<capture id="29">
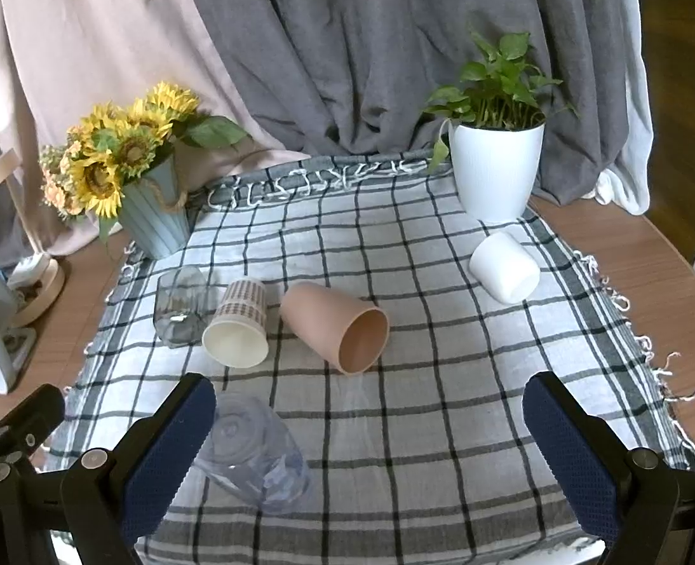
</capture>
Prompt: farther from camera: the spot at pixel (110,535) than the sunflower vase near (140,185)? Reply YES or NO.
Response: NO

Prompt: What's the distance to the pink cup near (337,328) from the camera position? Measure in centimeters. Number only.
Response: 36.8

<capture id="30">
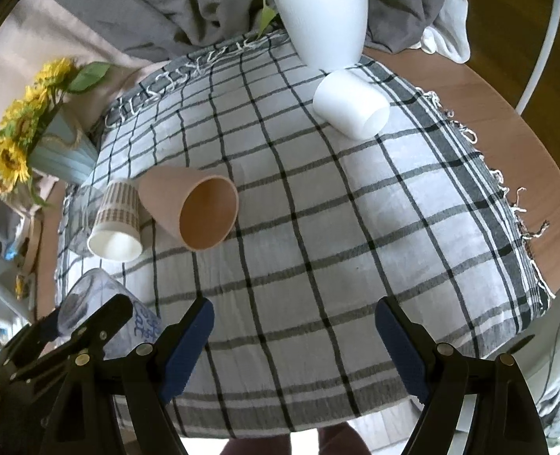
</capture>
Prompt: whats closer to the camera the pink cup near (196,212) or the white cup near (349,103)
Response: white cup

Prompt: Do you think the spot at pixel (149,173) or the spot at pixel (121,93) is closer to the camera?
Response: spot at pixel (149,173)

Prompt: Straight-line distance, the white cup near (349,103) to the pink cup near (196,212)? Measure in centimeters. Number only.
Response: 19.4

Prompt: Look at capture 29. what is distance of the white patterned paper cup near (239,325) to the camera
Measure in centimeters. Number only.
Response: 40.4

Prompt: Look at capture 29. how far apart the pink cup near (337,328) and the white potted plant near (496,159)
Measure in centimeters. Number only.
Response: 31.0

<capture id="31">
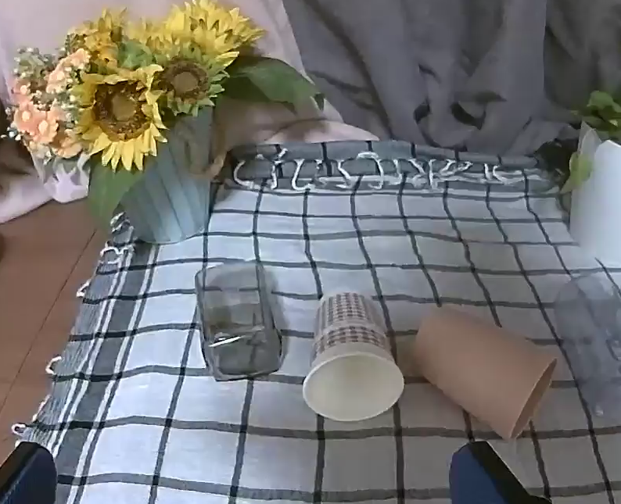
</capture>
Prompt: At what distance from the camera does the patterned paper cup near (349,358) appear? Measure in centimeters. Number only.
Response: 33.3

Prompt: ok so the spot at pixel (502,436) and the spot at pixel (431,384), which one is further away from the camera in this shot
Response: spot at pixel (431,384)

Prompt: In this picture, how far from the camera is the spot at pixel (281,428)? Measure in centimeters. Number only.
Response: 35.4

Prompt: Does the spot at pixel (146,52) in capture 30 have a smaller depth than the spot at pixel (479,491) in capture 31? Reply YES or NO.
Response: NO

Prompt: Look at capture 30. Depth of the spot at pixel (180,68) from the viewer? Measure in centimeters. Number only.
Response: 39.9

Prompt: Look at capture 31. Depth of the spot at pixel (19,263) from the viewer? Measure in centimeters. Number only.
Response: 55.1

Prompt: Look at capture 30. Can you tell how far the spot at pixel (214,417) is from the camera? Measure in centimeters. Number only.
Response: 17.6

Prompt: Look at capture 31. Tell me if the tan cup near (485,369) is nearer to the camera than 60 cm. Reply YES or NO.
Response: YES

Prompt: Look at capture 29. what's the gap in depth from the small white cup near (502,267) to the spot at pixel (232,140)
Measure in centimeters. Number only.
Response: 18.4

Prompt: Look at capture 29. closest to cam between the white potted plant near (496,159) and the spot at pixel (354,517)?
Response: spot at pixel (354,517)

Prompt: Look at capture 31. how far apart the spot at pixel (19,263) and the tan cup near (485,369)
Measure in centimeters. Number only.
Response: 56.1

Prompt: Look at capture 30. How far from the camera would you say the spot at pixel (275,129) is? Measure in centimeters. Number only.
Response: 29.2

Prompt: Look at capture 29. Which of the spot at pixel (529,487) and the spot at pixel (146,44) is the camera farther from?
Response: spot at pixel (146,44)

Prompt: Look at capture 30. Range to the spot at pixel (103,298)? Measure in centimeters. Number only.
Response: 13.8

